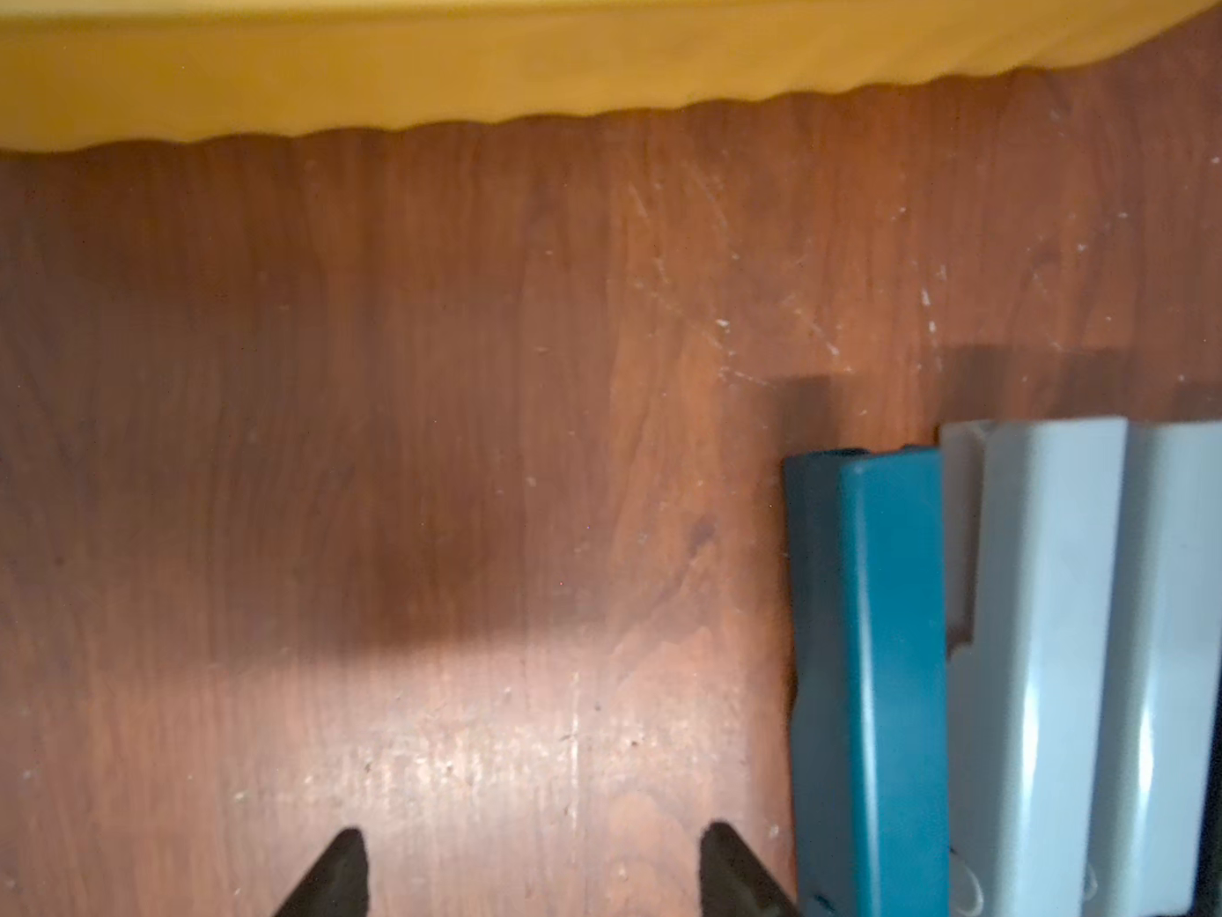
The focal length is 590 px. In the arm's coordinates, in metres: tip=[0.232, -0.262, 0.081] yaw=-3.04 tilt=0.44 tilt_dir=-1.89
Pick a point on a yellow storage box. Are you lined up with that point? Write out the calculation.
Yellow storage box: at (16, 55)
Where the gripper would land: (497, 675)
Gap right in the image ≈ -0.071 m
Gap up in the image ≈ 0.109 m
Image right, in the arm's axes = (cos(yaw), sin(yaw)) = (cos(-3.04), sin(-3.04)) = (-0.995, -0.101)
Image up, in the arm's axes = (-sin(yaw), cos(yaw)) = (0.101, -0.995)
Move = gap right × image right + gap up × image up = -0.071 × (-0.995, -0.101) + 0.109 × (0.101, -0.995) = (0.082, -0.101) m
New position = tip + move = (0.232, -0.262) + (0.082, -0.101) = (0.314, -0.363) m
Distance to move = √(0.082² + (-0.101)²) = 0.130 m
Lined up (within 0.02 m)? 0.130 ≥ 0.02, so no
